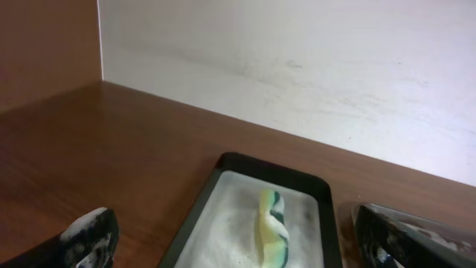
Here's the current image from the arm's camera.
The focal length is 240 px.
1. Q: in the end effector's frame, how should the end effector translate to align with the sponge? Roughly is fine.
Right: 40mm; down: 150mm.
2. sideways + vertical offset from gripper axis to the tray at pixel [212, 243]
Left: 33mm; down: 184mm.
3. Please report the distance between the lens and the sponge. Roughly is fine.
276mm.
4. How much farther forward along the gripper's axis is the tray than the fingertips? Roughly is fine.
141mm.
